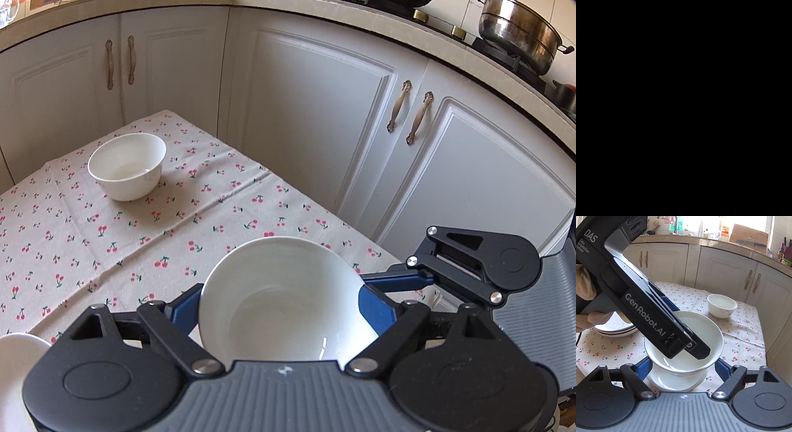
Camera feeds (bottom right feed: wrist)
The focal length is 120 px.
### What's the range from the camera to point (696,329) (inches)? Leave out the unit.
8

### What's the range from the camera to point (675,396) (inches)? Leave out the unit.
2

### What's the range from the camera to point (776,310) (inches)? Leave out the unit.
27

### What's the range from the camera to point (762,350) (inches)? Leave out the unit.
12

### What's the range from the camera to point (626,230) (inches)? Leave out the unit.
3

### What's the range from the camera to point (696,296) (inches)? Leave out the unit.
22

